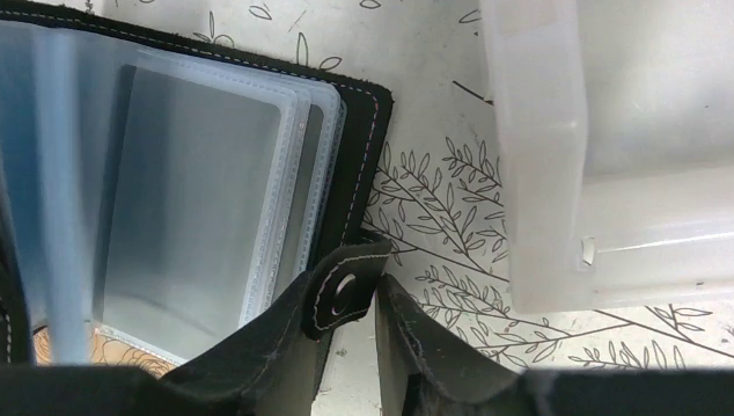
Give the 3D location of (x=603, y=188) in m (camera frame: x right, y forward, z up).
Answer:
(0.062, 0.134, 0.005)

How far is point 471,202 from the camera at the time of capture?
0.143 meters

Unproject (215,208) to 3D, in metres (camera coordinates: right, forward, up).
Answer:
(-0.046, 0.149, 0.000)

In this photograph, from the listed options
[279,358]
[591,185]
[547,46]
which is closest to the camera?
[547,46]

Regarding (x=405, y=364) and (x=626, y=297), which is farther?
(x=626, y=297)

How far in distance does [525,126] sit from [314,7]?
100 mm

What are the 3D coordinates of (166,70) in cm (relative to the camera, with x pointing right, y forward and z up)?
(-5.9, 14.5, 4.0)

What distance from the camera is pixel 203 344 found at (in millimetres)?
159

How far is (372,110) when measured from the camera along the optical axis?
14.1cm

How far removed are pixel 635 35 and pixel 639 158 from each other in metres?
0.030

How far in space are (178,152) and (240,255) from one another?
0.036 metres

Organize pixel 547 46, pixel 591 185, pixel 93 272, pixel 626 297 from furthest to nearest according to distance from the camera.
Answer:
pixel 93 272, pixel 591 185, pixel 626 297, pixel 547 46

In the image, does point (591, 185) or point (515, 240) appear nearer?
point (515, 240)

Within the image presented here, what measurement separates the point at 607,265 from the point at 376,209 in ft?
0.223

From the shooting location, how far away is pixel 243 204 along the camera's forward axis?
14.7 cm

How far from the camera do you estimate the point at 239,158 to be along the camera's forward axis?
14.5cm

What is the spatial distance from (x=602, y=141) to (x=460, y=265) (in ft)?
0.164

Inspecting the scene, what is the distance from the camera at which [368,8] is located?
14.0cm

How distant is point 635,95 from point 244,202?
0.356ft

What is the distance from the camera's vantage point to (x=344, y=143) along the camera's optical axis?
5.65 inches

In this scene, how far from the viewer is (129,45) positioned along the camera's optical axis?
0.144m

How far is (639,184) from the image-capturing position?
0.132 meters

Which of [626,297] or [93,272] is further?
[93,272]
